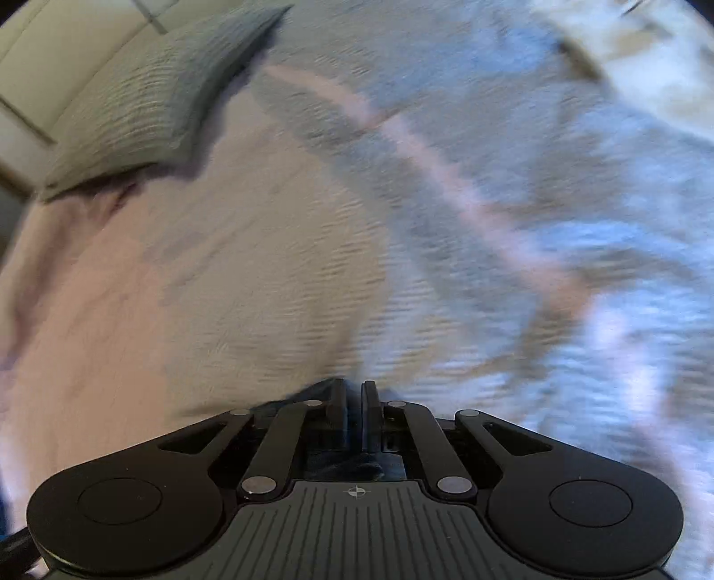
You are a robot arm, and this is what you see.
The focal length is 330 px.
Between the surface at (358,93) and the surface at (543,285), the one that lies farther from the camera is the surface at (358,93).
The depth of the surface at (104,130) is 268 mm.
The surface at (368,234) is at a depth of 188 mm.
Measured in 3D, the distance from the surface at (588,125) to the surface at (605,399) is 183 mm.
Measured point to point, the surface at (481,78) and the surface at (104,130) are 405 mm apart.
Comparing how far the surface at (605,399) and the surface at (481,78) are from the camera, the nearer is the surface at (605,399).
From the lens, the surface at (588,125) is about 160 mm away.
